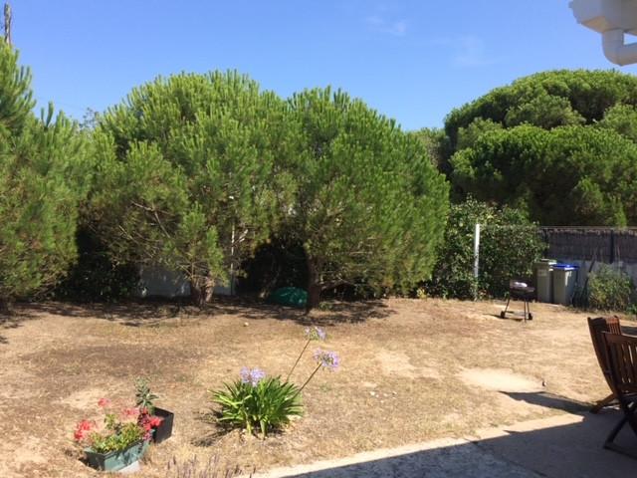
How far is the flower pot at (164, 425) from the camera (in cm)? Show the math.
Edges: (158, 407), (157, 443)
True size ≈ 28.0 cm
Size in pixels = √((158 - 157)² + (443 - 407)²) = 36 px
Focal length ≈ 550 px
Depth = focal length × true size / size in pixels = 550 × 28.0 / 36 = 427.8 cm
